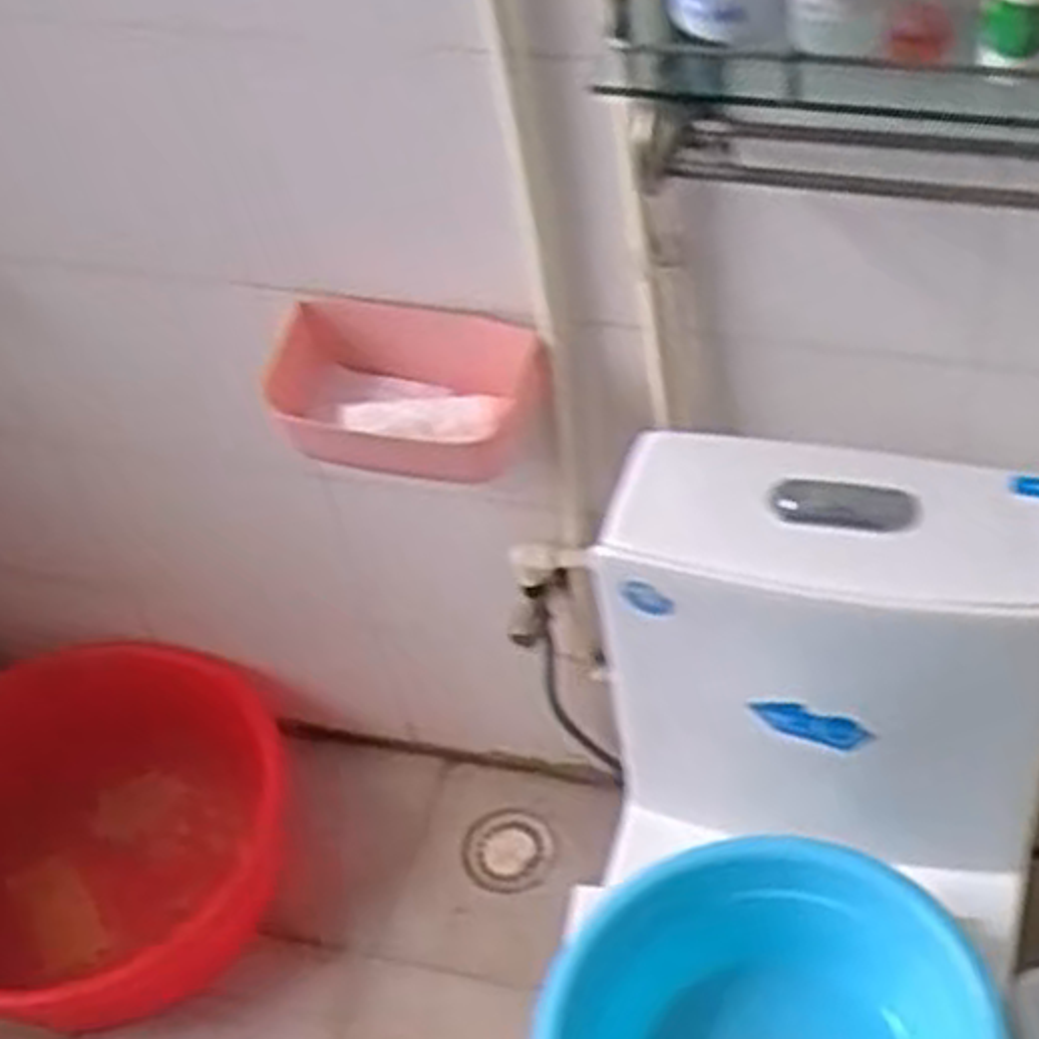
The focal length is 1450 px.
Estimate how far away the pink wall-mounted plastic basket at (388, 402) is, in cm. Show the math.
Endpoints: (265, 367), (543, 404)
Actual size ≈ 25.2 cm
Size in pixels = sqrt((543 - 265)^2 + (404 - 367)^2) = 280 px
Depth = focal length * actual size / size in pixels = 1450 * 25.2 / 280 = 130.5 cm
